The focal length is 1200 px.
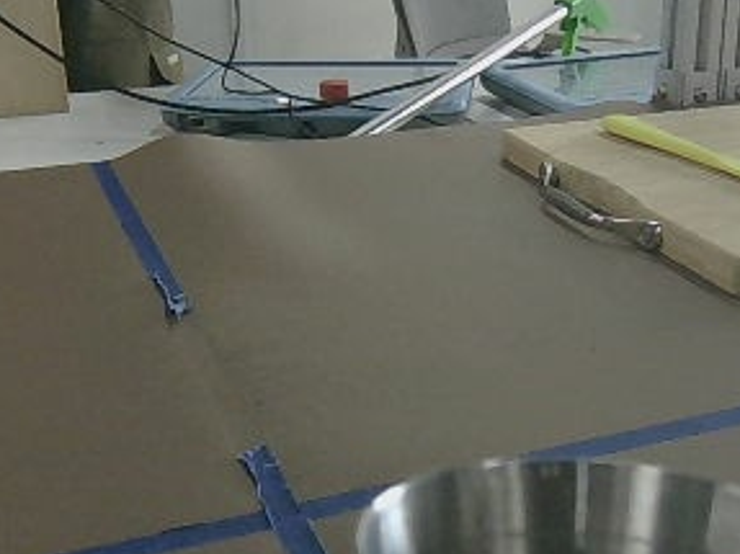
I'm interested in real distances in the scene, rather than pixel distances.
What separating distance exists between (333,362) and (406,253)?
0.12m

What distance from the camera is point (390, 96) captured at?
1.16 m

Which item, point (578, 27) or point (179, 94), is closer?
point (179, 94)

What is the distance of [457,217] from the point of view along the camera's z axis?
1.939ft

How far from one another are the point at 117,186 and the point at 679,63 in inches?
14.43

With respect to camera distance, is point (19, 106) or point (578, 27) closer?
point (19, 106)

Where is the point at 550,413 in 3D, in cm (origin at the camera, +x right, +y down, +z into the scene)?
(6.0, 4.6, 39.5)

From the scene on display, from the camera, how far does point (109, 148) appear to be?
1.14 metres

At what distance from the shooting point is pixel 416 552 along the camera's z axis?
7.70 inches

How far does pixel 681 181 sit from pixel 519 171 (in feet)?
0.38

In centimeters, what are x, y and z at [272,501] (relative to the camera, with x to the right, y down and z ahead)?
(-2.8, 6.5, 35.1)

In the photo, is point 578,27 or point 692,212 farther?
point 578,27

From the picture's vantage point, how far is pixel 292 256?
54.6 centimetres

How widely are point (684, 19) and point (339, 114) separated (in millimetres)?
433

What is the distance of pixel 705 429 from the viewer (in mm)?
381

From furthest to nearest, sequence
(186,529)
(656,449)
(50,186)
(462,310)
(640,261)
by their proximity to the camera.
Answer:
(50,186) > (640,261) > (462,310) > (656,449) > (186,529)

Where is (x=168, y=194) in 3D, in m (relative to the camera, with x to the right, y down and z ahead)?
(-0.104, -0.043, 0.637)

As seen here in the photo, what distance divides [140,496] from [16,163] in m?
0.79

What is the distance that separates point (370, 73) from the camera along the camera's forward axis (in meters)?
1.28

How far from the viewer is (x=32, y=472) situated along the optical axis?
0.37 m

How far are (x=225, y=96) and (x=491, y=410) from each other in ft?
2.77

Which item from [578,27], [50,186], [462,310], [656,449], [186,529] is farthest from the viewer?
[578,27]

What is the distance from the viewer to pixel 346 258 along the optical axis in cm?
54.0
